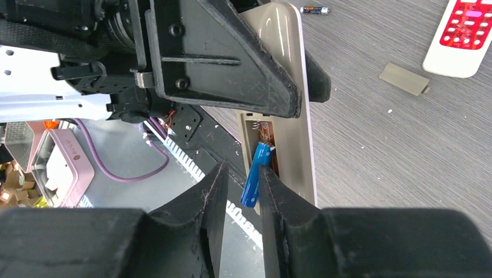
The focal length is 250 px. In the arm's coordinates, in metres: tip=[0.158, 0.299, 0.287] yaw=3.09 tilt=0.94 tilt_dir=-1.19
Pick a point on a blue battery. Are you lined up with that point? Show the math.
Blue battery: at (261, 158)
Going straight down, the gripper lands at: (333, 142)
Error right in the image ≈ 0.010 m, after correcting for the viewing angle (in raw pixels, the point is left of the landing spot)
Error up in the image ≈ 0.006 m, after correcting for the viewing angle (in raw pixels, the point is below the landing spot)
Image right, in the arm's axes = (cos(yaw), sin(yaw)) = (cos(3.09), sin(3.09)) = (-0.999, 0.052)
Image up, in the arm's axes = (-sin(yaw), cos(yaw)) = (-0.052, -0.999)
Move = error right × image right + error up × image up = 0.010 × (-0.999, 0.052) + 0.006 × (-0.052, -0.999) = (-0.010, -0.005) m
Goal = tip + move = (0.158, 0.299) + (-0.010, -0.005) = (0.148, 0.294) m
Length of the move = √((-0.010)² + (-0.005)²) = 0.011 m
Lined up (within 0.02 m)? 0.011 < 0.02, so yes
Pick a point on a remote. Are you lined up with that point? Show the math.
Remote: at (460, 43)
Going straight down, the gripper lands at: (333, 142)
Error right in the image ≈ 0.145 m
Error up in the image ≈ 0.124 m
Image right, in the arm's axes = (cos(yaw), sin(yaw)) = (cos(3.09), sin(3.09)) = (-0.999, 0.052)
Image up, in the arm's axes = (-sin(yaw), cos(yaw)) = (-0.052, -0.999)
Move = error right × image right + error up × image up = 0.145 × (-0.999, 0.052) + 0.124 × (-0.052, -0.999) = (-0.151, -0.116) m
Goal = tip + move = (0.158, 0.299) + (-0.151, -0.116) = (0.007, 0.183) m
Length of the move = √((-0.151)² + (-0.116)²) = 0.190 m
Lined up (within 0.02 m)? 0.190 ≥ 0.02, so no
